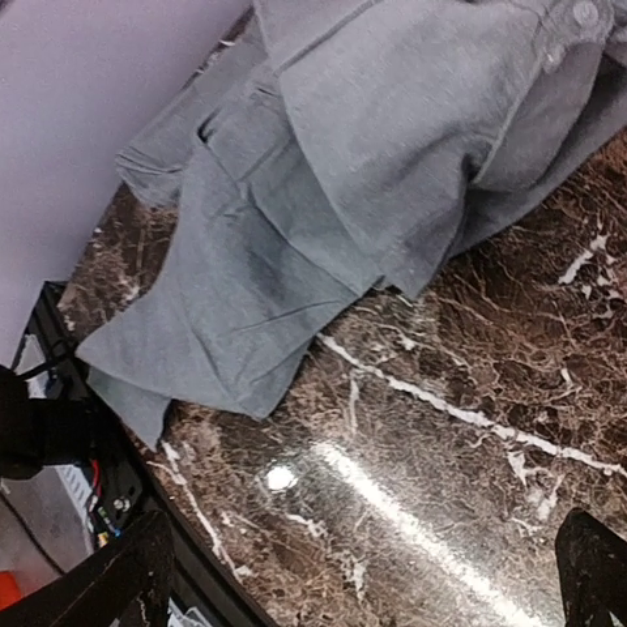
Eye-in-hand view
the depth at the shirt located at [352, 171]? around 205 millimeters
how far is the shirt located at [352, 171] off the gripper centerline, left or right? left by 7 millimeters
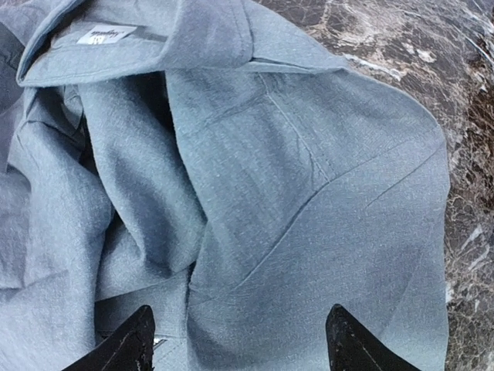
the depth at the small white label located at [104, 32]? around 126 millimeters
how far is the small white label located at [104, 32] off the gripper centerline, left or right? left by 82 millimeters
